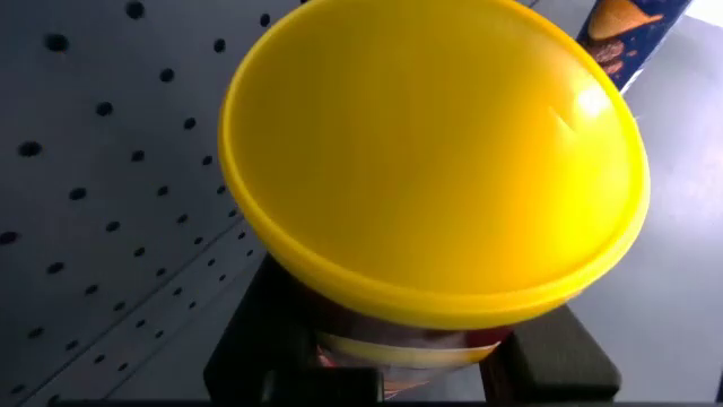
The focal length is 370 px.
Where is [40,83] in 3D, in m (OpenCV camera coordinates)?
(-0.113, -0.045, 0.128)

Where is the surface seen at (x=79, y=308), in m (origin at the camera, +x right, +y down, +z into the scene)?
(-0.147, 0.050, 0.190)

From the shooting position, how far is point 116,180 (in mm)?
170

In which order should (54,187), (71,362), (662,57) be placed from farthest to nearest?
(662,57), (71,362), (54,187)

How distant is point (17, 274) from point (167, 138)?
0.279 feet

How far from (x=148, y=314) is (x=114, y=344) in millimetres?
23

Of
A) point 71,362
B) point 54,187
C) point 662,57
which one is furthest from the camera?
point 662,57

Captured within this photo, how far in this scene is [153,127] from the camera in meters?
0.17

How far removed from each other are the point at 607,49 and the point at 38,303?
423 millimetres

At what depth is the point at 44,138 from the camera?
0.453ft

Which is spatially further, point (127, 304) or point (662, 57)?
point (662, 57)

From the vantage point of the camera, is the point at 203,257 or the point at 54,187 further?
the point at 203,257

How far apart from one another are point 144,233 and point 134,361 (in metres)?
0.10

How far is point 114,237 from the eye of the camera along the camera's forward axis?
0.607ft

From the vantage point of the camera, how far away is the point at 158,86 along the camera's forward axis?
0.528 ft

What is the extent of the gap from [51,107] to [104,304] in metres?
0.12

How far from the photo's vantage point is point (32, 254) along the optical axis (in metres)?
0.16

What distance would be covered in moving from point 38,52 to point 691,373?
358 millimetres

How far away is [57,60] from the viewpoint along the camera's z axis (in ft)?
0.42

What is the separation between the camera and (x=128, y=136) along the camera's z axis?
0.16m

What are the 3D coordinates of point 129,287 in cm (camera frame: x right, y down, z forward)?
(-13.3, 4.4, 20.9)

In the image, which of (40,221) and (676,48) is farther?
(676,48)

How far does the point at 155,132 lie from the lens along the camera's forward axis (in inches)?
6.78
